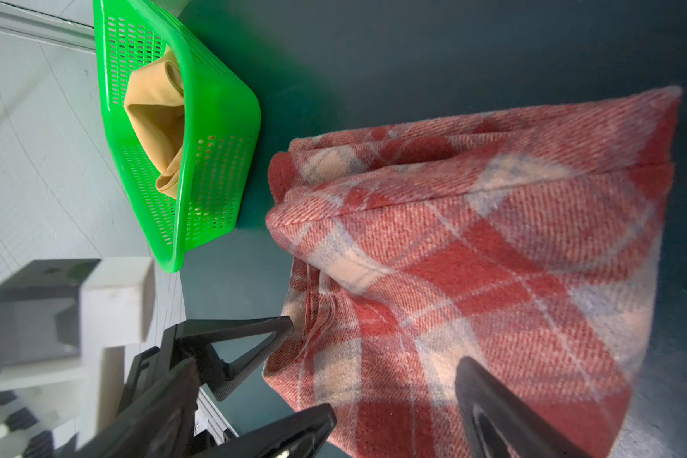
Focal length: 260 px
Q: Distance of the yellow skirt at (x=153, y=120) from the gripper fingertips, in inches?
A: 10.8 in
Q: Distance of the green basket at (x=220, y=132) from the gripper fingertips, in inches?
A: 9.6 in
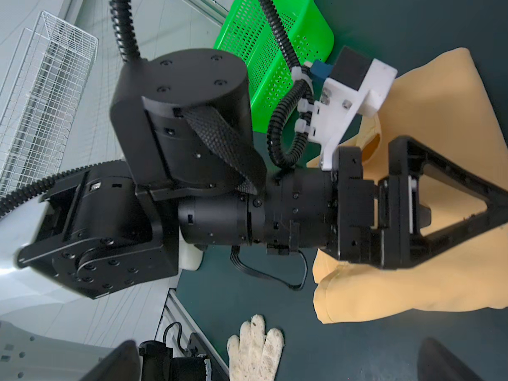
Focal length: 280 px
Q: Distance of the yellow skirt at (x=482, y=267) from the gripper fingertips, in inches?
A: 7.9 in
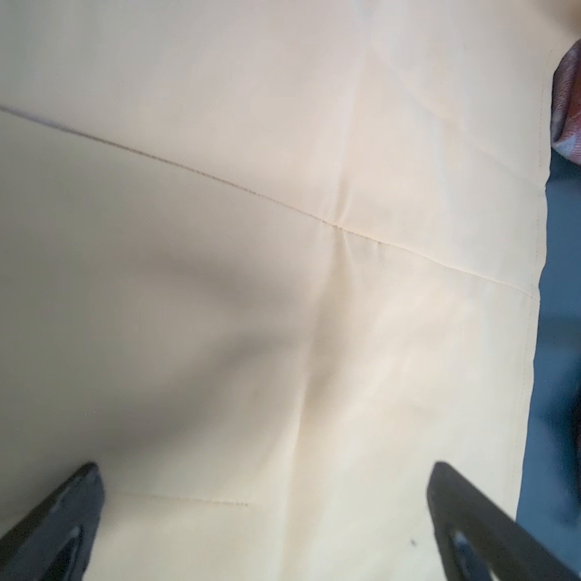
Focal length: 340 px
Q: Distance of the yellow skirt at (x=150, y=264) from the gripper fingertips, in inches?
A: 2.7 in
